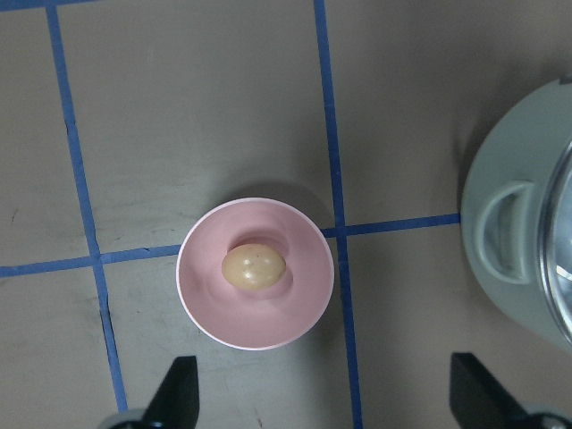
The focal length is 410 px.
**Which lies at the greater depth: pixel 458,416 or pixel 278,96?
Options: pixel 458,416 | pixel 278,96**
pixel 278,96

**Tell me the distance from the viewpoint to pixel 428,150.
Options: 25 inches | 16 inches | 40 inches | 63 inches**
16 inches

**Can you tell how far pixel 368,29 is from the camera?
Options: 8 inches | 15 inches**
15 inches

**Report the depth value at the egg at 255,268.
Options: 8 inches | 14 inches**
14 inches

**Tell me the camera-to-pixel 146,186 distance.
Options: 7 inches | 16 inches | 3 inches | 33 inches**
16 inches

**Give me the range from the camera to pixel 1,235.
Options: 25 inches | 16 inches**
16 inches

